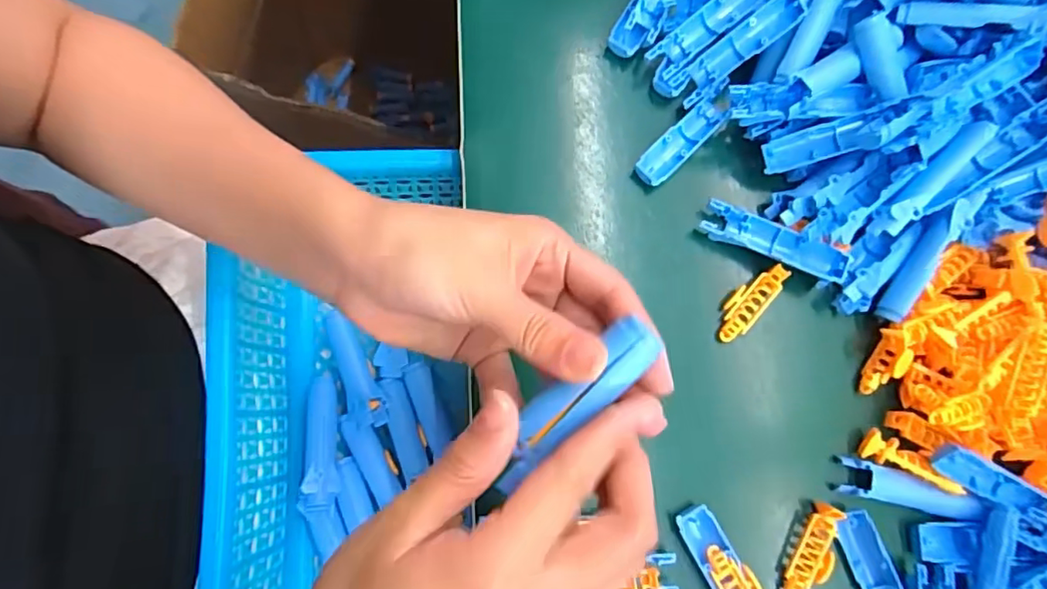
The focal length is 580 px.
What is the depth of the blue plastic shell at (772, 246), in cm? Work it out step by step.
Endpoints: (701, 220), (844, 277)
Physical span ≈ 8.3 cm
Span in pixels = √((844 − 701)² + (277 − 220)²) = 154 px
Distance = focal length × physical span / span in pixels = 580 × 8.3 / 154 = 31.3 cm
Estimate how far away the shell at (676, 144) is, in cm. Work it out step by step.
Endpoints: (641, 180), (720, 104)
Physical span ≈ 6.1 cm
Span in pixels = √((720 − 641)² + (180 − 104)²) = 110 px
Distance = focal length × physical span / span in pixels = 580 × 6.1 / 110 = 32.2 cm
